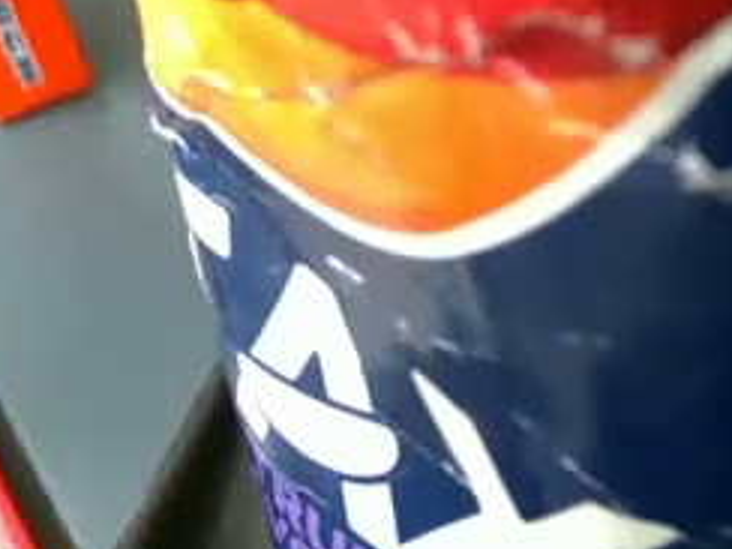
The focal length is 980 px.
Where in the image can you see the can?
(634,286)

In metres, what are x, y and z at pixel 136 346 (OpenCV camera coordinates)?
(-0.073, 0.024, 0.325)

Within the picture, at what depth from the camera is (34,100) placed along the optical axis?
15.07 inches

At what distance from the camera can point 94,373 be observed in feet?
1.046

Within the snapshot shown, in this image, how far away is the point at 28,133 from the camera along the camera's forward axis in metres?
0.410

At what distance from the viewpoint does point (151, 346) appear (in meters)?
0.324

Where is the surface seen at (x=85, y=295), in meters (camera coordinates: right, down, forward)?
(-0.094, 0.008, 0.343)

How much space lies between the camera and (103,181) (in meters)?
0.383

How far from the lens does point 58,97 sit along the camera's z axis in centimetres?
38.8

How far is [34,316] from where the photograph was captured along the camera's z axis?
340mm

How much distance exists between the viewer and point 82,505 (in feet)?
0.932
